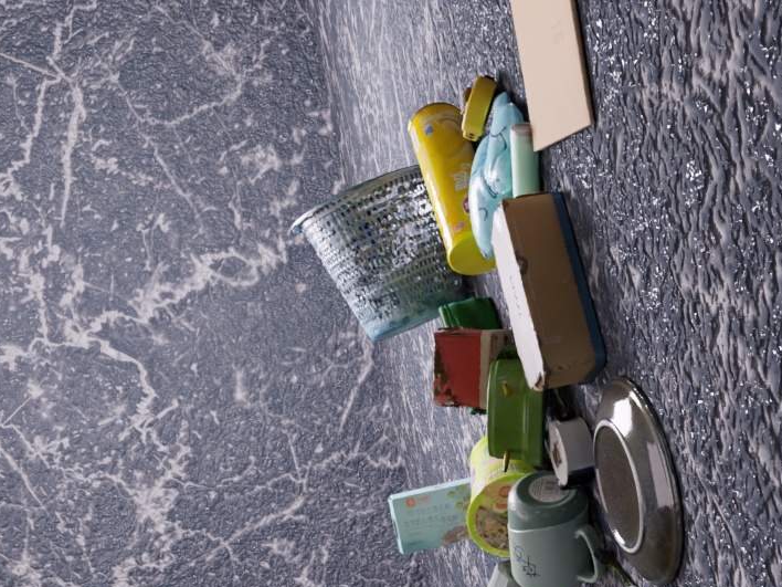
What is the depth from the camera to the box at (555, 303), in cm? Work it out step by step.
Edge pixels: (520, 196), (568, 386)
Actual size parallel to the image plane ≈ 17.6 cm
Size in pixels = √((568 - 520)² + (386 - 196)²) = 196 px
Focal length ≈ 1010 px
Depth = focal length × actual size / size in pixels = 1010 × 17.6 / 196 = 90.7 cm
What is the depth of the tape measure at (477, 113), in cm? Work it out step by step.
Edge pixels: (485, 76), (466, 139)
Actual size parallel to the image plane ≈ 6.8 cm
Size in pixels = √((485 - 466)² + (139 - 76)²) = 66 px
Depth = focal length × actual size / size in pixels = 1010 × 6.8 / 66 = 104.1 cm
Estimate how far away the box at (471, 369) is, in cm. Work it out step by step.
Edge pixels: (479, 329), (479, 409)
Actual size parallel to the image plane ≈ 9.0 cm
Size in pixels = 409 - 329 = 80 px
Depth = focal length × actual size / size in pixels = 1010 × 9.0 / 80 = 113.6 cm
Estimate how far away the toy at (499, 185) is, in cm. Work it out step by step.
Edge pixels: (508, 93), (481, 252)
Actual size parallel to the image plane ≈ 16.4 cm
Size in pixels = √((508 - 481)² + (252 - 93)²) = 161 px
Depth = focal length × actual size / size in pixels = 1010 × 16.4 / 161 = 102.9 cm
